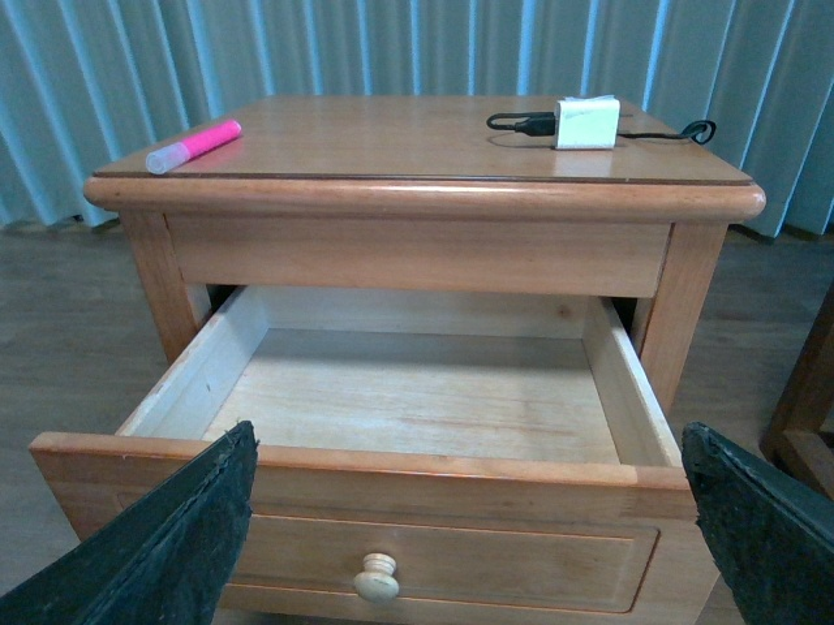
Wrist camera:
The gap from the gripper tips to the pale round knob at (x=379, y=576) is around 8 inches.
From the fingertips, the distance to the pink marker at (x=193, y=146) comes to 16 inches.
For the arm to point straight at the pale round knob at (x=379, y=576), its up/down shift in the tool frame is 7 inches down.
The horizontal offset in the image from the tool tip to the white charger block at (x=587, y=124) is 5 inches to the right.
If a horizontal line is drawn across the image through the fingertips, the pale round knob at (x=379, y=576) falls below it.
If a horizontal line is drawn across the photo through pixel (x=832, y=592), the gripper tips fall above it.
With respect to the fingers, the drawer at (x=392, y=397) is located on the left.
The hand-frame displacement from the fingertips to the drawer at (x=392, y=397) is 1 inch to the left, 8 inches down and 11 inches forward.
